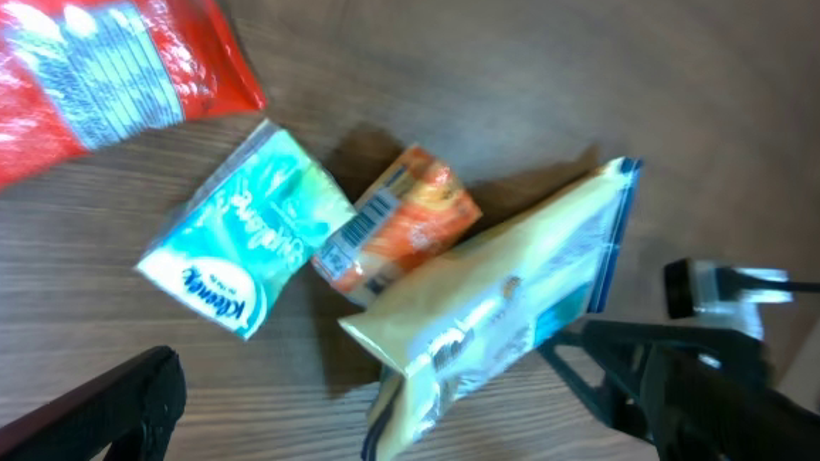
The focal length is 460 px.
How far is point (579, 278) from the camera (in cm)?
31.6
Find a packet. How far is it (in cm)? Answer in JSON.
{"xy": [268, 206], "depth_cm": 17.7}
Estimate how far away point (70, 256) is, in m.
0.175
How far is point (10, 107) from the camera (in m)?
0.125
